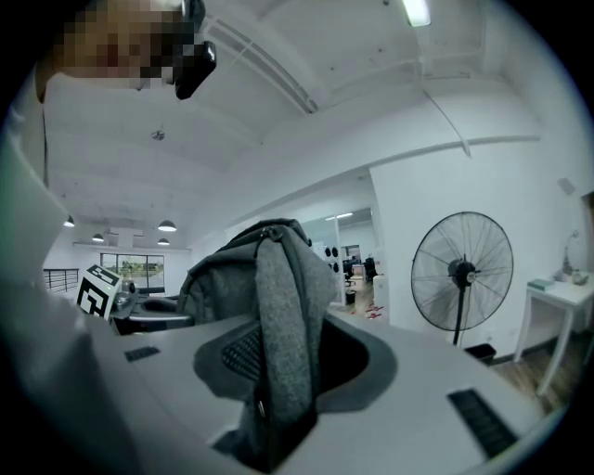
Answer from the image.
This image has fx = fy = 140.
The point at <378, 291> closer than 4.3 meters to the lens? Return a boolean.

True

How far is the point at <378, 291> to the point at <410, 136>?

About 2.18 meters

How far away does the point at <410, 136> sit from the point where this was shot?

About 0.98 meters

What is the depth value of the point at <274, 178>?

About 2.12 meters

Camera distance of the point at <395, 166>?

About 1.13 meters

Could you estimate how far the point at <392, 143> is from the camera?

About 1.11 meters

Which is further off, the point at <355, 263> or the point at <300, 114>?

The point at <355, 263>

